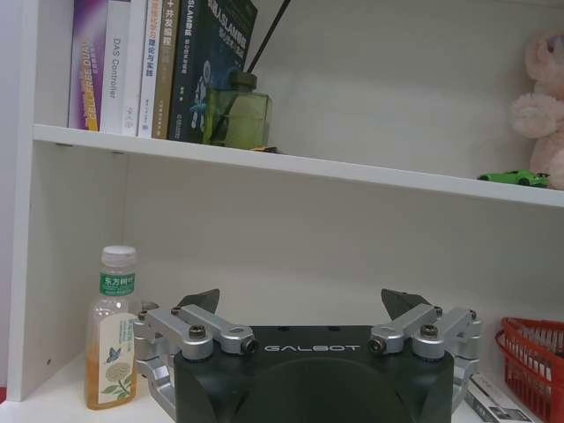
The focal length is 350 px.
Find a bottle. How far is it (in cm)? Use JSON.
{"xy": [238, 114], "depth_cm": 50.3}
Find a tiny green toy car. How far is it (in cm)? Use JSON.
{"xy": [525, 178], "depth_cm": 44.0}
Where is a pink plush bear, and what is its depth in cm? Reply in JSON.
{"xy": [538, 112], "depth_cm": 51.1}
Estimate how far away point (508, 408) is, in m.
0.518
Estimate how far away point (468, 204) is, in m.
0.637
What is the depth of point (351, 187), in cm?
63.6
